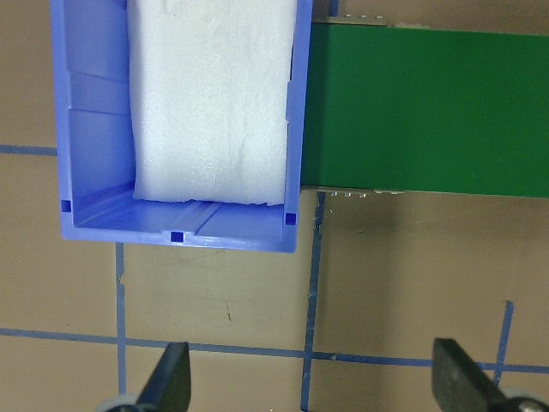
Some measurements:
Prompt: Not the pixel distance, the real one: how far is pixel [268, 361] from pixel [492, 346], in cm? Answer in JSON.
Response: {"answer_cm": 28.2}

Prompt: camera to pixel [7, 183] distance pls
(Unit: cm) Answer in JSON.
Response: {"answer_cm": 47.6}

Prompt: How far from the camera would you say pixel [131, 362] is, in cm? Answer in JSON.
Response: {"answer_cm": 51.7}

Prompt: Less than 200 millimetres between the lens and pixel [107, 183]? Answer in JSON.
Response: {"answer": false}

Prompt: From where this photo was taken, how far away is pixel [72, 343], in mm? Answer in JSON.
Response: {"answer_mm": 515}

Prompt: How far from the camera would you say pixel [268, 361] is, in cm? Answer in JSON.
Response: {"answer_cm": 50.9}

